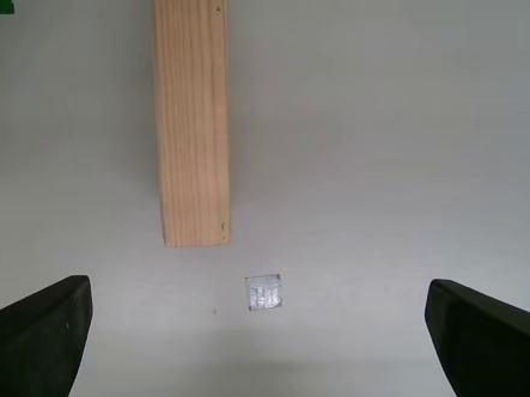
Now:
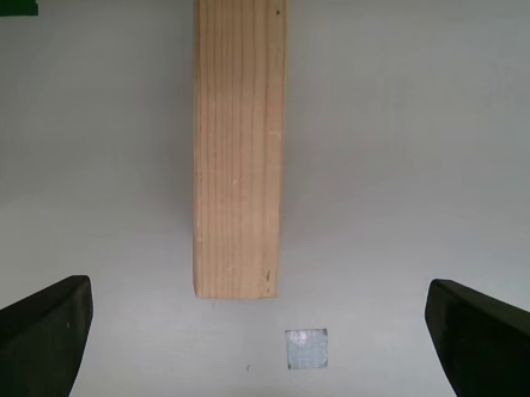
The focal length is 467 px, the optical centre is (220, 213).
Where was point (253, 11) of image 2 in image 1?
[198, 10]
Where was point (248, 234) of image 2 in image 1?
[204, 193]
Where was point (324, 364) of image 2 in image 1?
[280, 303]
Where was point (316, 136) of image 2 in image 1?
[262, 110]
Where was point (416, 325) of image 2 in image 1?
[354, 267]
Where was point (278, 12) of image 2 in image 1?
[218, 9]
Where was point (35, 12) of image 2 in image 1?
[11, 10]
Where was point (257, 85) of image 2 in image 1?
[205, 70]
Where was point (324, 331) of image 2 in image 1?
[278, 276]
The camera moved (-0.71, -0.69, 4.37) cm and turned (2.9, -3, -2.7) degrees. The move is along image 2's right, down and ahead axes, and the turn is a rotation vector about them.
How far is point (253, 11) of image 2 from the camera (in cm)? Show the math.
Match in image 1: (198, 10)
Lens distortion: small
Corrected for the turn = (198, 10) rotated by (-2.9, 3, 2.7) degrees = (231, 37)
Parallax in y = 37 − 11 = 26 px
Pixels from centre = 37 − 213 = -176 px
Depth = (focal length × move down − pixels from centre × move ahead) ÷ parallax = (467 × (-0.69) − (-176) × 4.37) ÷ 26 = (-322.23 − (-769.12)) ÷ 26 = 446.89 ÷ 26 = 17.2 cm
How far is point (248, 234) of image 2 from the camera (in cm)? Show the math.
Match in image 1: (204, 193)
Lens distortion: small
Corrected for the turn = (204, 193) rotated by (-2.9, 3, 2.7) degrees = (229, 216)
Parallax in x = 229 − 248 = -19 px
Pixels from centre = 229 − 220 = 9 px
Depth = (focal length × move right − pixels from centre × move ahead) ÷ parallax = (467 × (-0.71) − 9 × 4.37) ÷ (-19) = (-331.57 − 39.33) ÷ (-19) = -370.9 ÷ (-19) = 19.5 cm
